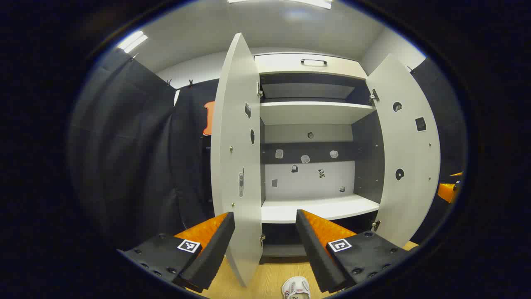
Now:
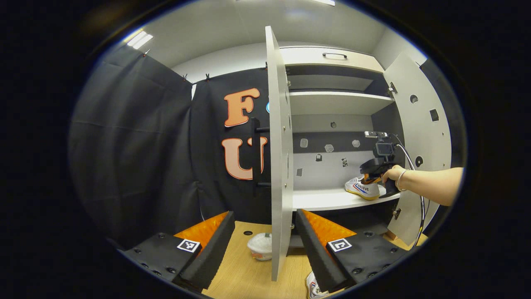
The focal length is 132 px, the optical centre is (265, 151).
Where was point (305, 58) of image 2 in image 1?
[282, 67]
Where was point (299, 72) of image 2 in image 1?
[276, 81]
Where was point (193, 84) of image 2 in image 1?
[176, 89]
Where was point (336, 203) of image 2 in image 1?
hidden
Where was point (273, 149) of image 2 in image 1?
[213, 173]
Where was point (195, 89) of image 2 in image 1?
[178, 95]
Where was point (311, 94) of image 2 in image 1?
[284, 105]
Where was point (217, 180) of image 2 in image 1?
[196, 187]
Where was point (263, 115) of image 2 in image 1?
hidden
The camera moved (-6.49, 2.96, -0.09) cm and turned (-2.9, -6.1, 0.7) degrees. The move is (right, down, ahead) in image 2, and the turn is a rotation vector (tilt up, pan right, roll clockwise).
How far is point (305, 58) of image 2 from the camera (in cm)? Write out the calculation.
Same point in image 1: (282, 67)
Lens distortion: too large to triangulate
Depth by eye: about 43.5 cm
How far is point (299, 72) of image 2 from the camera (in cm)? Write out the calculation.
Same point in image 1: (276, 81)
Lens distortion: too large to triangulate
Depth by eye: about 52.3 cm
